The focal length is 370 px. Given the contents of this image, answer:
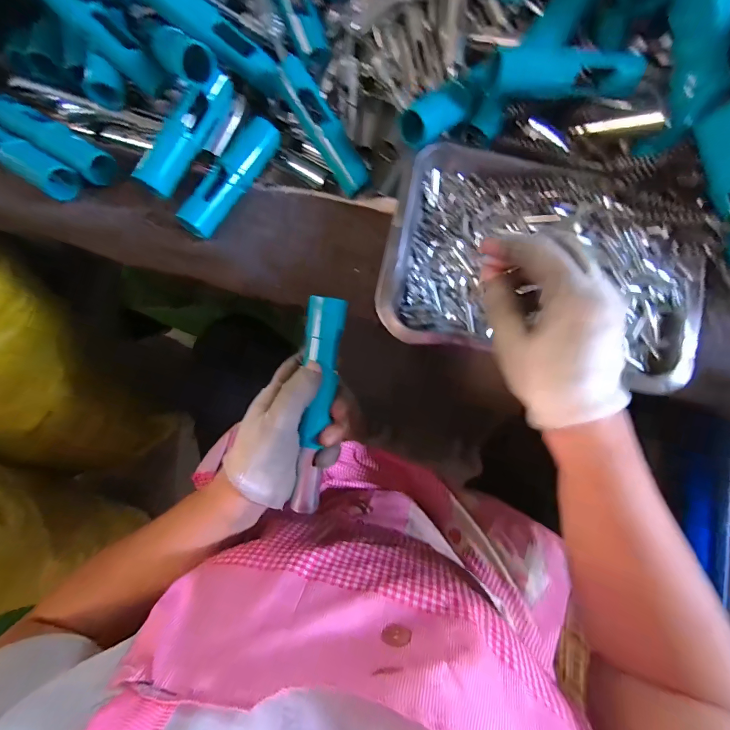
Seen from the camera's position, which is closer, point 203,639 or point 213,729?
point 213,729

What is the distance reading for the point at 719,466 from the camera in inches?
19.59

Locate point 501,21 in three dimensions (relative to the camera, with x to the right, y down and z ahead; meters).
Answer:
(0.120, -0.301, 0.320)

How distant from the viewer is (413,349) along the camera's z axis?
0.851 metres

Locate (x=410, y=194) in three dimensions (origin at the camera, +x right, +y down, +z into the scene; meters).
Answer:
(0.037, -0.141, 0.302)

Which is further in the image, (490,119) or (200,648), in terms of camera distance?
(490,119)

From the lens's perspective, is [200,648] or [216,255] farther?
[216,255]

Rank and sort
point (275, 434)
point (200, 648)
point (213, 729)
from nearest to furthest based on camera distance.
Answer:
point (213, 729) → point (200, 648) → point (275, 434)

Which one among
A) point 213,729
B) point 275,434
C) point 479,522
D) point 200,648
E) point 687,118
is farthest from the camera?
point 479,522

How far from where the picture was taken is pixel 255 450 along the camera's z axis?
26.0 centimetres

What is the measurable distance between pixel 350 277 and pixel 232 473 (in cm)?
22.5

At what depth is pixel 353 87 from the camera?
346 millimetres

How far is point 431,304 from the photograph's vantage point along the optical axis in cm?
31.1

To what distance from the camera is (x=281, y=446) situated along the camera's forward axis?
0.264 m

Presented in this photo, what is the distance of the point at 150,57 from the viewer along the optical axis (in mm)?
314

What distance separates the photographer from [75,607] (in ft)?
0.906

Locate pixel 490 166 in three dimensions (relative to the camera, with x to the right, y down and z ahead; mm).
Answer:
(110, -175, 322)

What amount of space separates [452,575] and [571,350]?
0.617 ft

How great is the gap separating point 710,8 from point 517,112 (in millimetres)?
136

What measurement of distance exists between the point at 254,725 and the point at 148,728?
0.045 meters

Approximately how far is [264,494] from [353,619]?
0.101m

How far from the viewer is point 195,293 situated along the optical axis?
0.623 m

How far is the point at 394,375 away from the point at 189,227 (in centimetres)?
60.9
